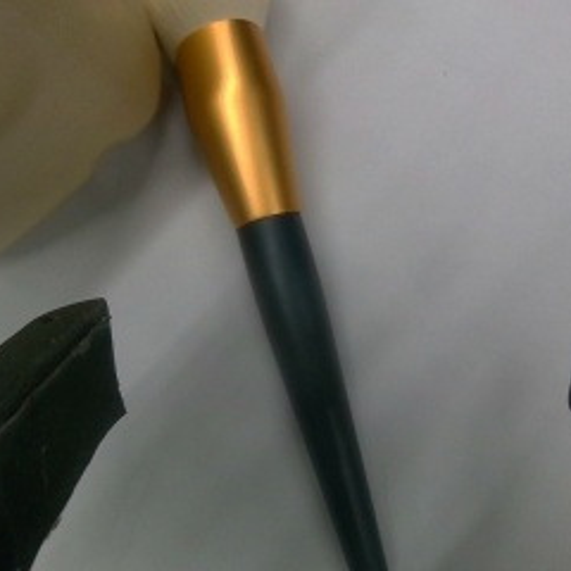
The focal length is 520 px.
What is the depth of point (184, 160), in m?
0.143
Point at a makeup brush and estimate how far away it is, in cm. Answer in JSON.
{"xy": [210, 32], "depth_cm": 12.0}
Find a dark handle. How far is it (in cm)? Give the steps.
Position in the image: (272, 236)
Opposite edges: (293, 403), (343, 388)
Size in the image = sqrt((343 - 293)^2 + (403 - 388)^2) = 52 px
True size ≈ 1.3 cm
Distance = focal length * true size / size in the image = 520 * 1.3 / 52 = 13.0 cm
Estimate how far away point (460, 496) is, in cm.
13.5
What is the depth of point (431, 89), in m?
0.146
